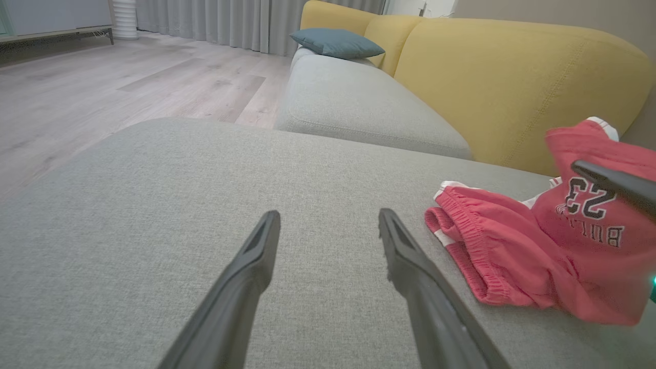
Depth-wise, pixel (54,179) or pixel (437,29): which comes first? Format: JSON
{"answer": "pixel (54,179)"}
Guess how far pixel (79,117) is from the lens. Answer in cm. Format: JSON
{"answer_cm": 106.6}
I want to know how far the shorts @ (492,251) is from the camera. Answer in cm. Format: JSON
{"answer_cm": 21.6}
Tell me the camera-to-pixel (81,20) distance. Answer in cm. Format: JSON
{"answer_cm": 184.1}
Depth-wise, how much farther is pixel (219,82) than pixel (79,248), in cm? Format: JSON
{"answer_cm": 165.8}
